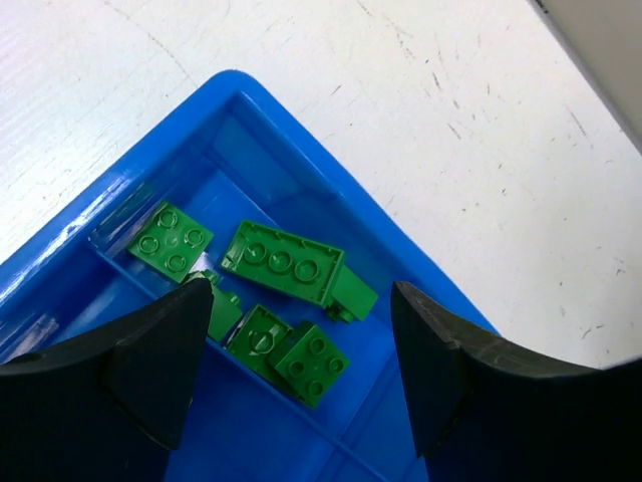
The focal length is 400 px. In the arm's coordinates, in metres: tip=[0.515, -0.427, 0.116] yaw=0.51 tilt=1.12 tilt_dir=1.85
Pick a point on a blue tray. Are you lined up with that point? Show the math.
Blue tray: at (231, 158)
Spot straight below the gripper: (239, 298)
Offset right in the image ~ -0.014 m
Offset up in the image ~ 0.073 m
Image right, in the arm's axes = (cos(yaw), sin(yaw)) = (cos(0.51), sin(0.51)) = (0.873, 0.488)
Image up, in the arm's axes = (-sin(yaw), cos(yaw)) = (-0.488, 0.873)
Move = offset right * image right + offset up * image up = -0.014 * (0.873, 0.488) + 0.073 * (-0.488, 0.873) = (-0.048, 0.057) m
Goal = tip + move = (0.515, -0.427) + (-0.048, 0.057) = (0.467, -0.370) m
Distance to move = sqrt((-0.048)**2 + 0.057**2) = 0.075 m
Lined up (within 0.02 m)? 0.075 >= 0.02, so no
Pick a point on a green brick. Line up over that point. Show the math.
Green brick: at (299, 266)
Spot straight below the gripper: (239, 298)
Offset right in the image ~ 0.023 m
Offset up in the image ~ 0.016 m
Image right, in the arm's axes = (cos(yaw), sin(yaw)) = (cos(0.51), sin(0.51)) = (0.873, 0.488)
Image up, in the arm's axes = (-sin(yaw), cos(yaw)) = (-0.488, 0.873)
Move = offset right * image right + offset up * image up = 0.023 * (0.873, 0.488) + 0.016 * (-0.488, 0.873) = (0.012, 0.025) m
Goal = tip + move = (0.515, -0.427) + (0.012, 0.025) = (0.527, -0.402) m
Distance to move = sqrt(0.012**2 + 0.025**2) = 0.028 m
Lined up before moving (within 0.02 m)? 0.028 >= 0.02, so no
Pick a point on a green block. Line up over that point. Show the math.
Green block: at (171, 241)
Spot straight below the gripper: (239, 298)
Offset right in the image ~ -0.041 m
Offset up in the image ~ 0.027 m
Image right, in the arm's axes = (cos(yaw), sin(yaw)) = (cos(0.51), sin(0.51)) = (0.873, 0.488)
Image up, in the arm's axes = (-sin(yaw), cos(yaw)) = (-0.488, 0.873)
Move = offset right * image right + offset up * image up = -0.041 * (0.873, 0.488) + 0.027 * (-0.488, 0.873) = (-0.049, 0.004) m
Goal = tip + move = (0.515, -0.427) + (-0.049, 0.004) = (0.466, -0.423) m
Distance to move = sqrt((-0.049)**2 + 0.004**2) = 0.049 m
Lined up before moving (within 0.02 m)? 0.049 >= 0.02, so no
